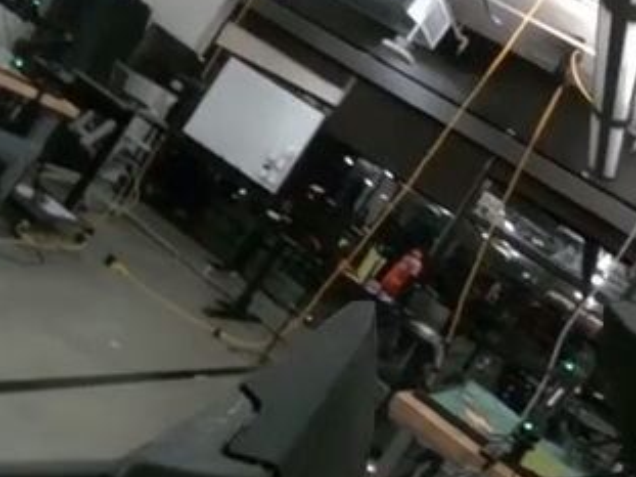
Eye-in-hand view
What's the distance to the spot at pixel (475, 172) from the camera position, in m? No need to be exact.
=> 4.92m
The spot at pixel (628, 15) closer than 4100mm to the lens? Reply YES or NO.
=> YES
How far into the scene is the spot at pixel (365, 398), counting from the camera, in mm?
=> 92mm
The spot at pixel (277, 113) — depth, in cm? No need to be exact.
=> 548cm
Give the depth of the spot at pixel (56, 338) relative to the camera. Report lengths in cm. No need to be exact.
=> 311cm
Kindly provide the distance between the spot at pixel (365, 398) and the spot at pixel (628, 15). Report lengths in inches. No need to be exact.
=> 93in
